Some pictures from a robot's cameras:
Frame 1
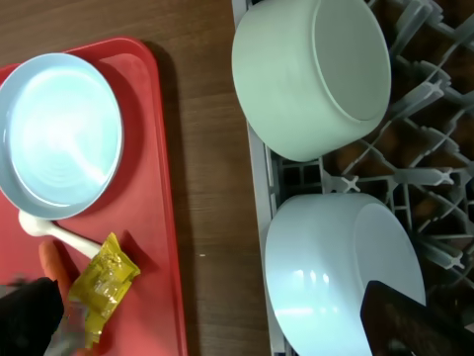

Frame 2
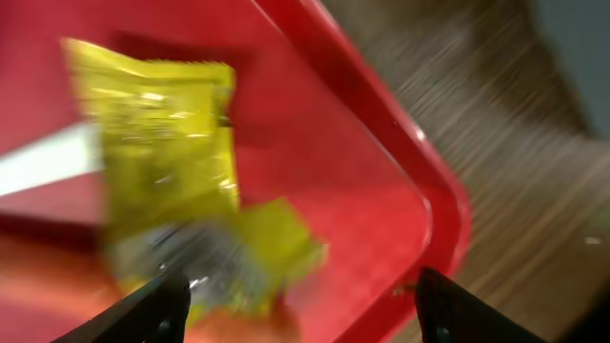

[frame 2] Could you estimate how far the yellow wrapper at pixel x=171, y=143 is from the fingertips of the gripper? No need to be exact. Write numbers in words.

seven centimetres

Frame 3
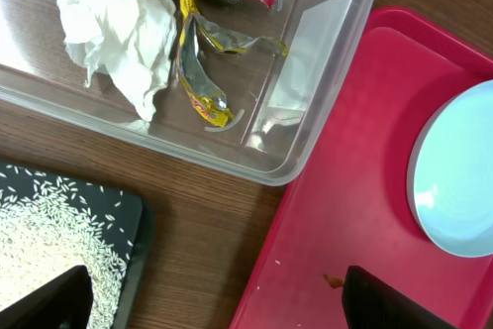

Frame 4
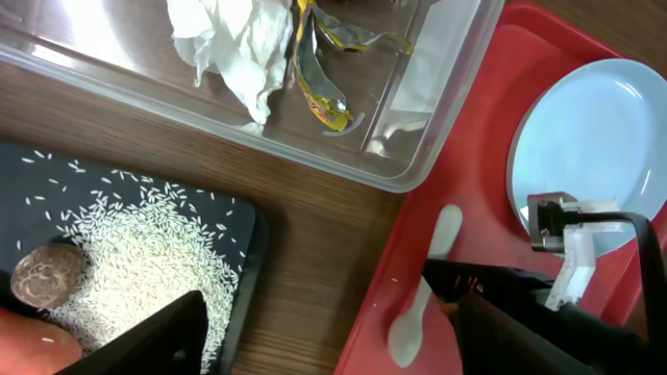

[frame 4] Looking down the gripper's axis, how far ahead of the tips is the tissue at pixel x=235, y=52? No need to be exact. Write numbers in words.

seventeen centimetres

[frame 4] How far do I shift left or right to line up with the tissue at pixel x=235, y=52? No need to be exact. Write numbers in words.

left by seven centimetres

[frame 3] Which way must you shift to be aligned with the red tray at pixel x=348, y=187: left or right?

right

